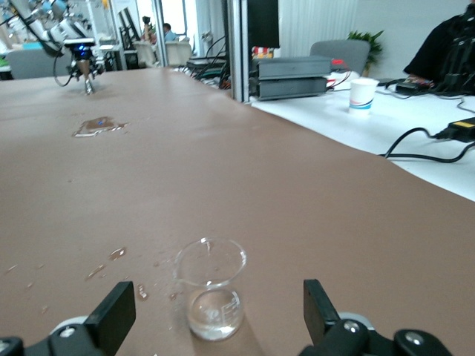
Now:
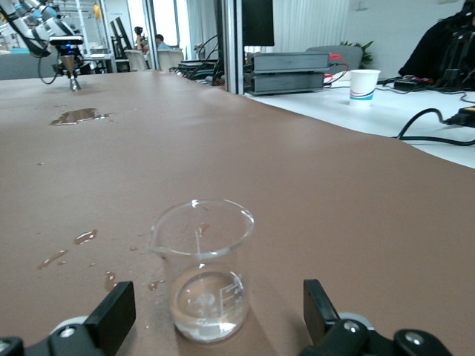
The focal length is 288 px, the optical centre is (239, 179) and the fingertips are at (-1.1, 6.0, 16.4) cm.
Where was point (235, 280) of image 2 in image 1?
[233, 299]
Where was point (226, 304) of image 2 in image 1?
[226, 316]
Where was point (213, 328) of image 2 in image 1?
[217, 332]
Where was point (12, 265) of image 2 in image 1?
[65, 277]
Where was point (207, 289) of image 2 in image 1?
[213, 305]
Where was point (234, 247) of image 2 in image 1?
[232, 279]
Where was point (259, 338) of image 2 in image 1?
[250, 338]
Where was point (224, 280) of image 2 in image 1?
[226, 296]
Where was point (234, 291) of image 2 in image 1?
[232, 307]
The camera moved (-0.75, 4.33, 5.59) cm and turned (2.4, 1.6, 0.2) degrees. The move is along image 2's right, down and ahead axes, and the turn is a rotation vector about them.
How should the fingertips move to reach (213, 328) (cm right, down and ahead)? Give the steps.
In image 1: (217, 332)
Lens distortion: small
With the camera's turn undone = (217, 332) rotated by (-2.4, -1.6, -0.2) degrees = (209, 348)
Parallax in y = 348 − 328 = 20 px
Pixels from centre = 348 − 179 = 169 px
Depth = (focal length × move down − pixels from centre × move ahead) ÷ parallax = (288 × 4.33 − 169 × 5.59) ÷ 20 = (1247.04 − 944.71) ÷ 20 = 302.33 ÷ 20 = 15.1 cm
Right of the camera = (x − centre x) × depth ÷ focal length = (213 − 239) × 15.1 ÷ 288 = -1.4 cm
Down from the camera = (y − centre y) × depth ÷ focal length = (328 − 179) × 15.1 ÷ 288 = 7.8 cm
From the fingertips = (right, down, depth) − fingertips = (-1.4, 7.8, 15.1) − (-1.1, 6.0, 16.4) = (-0.3, 1.8, -1.3) cm
Would the fingertips close on that exact spot? no
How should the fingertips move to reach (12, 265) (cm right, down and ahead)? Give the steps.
In image 1: (65, 277)
Lens distortion: small
With the camera's turn undone = (65, 277) rotated by (-2.4, -1.6, -0.2) degrees = (51, 293)
Parallax in x = 51 − 12 = 39 px
Pixels from centre = 51 − 239 = -188 px
Depth = (focal length × move right − pixels from centre × move ahead) ÷ parallax = (288 × (-0.75) − (-188) × 5.59) ÷ 39 = (-216 − (-1050.92)) ÷ 39 = 834.92 ÷ 39 = 21.4 cm
Right of the camera ≈ -17.0 cm
Down from the camera ≈ 6.5 cm
From the fingertips = (right, down, depth) − fingertips = (-17.0, 6.5, 21.4) − (-1.1, 6.0, 16.4) = (-15.9, 0.5, 5.0) cm
Would the fingertips close on that exact spot? no
